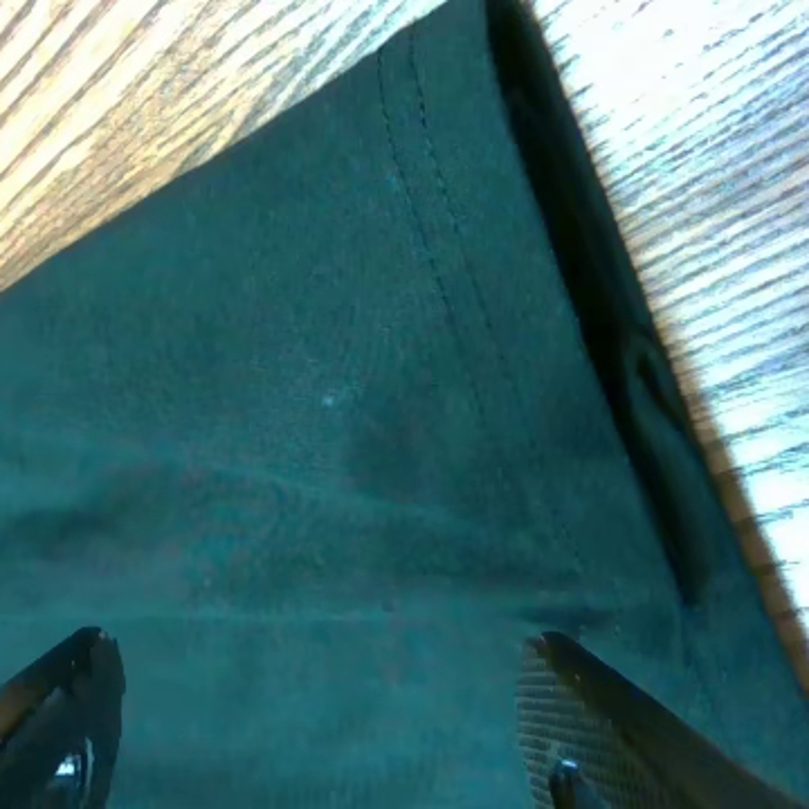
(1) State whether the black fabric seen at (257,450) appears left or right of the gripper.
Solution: Left.
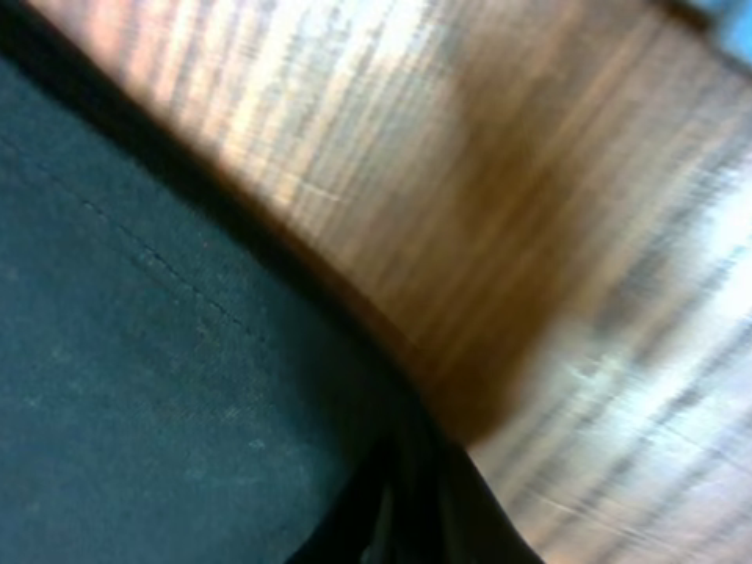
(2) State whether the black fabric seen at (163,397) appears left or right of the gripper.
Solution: Left.
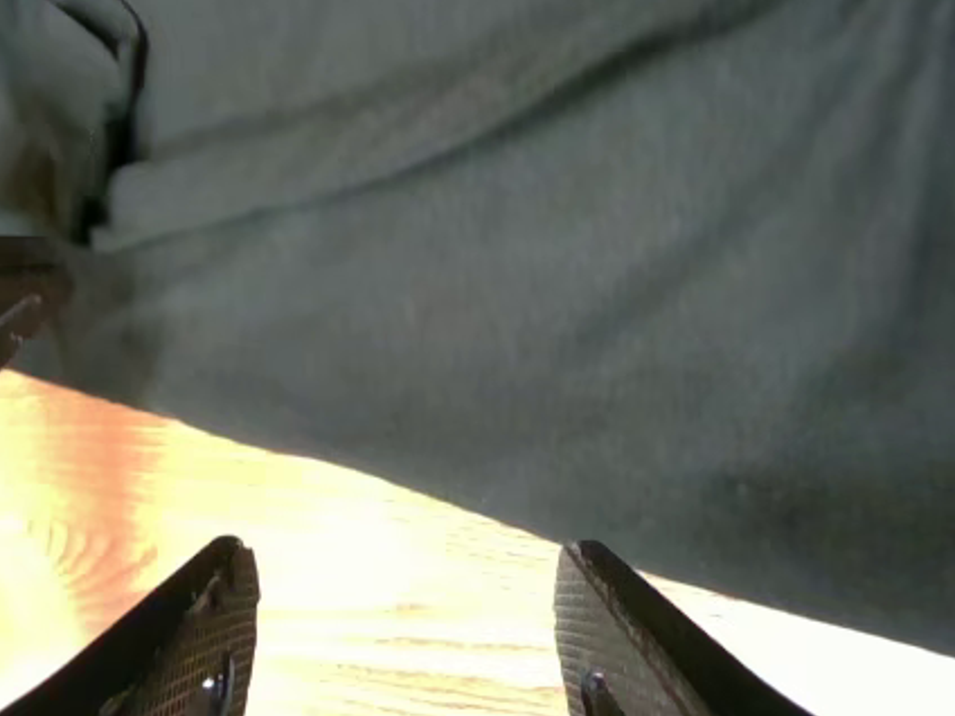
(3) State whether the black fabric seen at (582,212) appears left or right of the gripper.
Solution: Right.
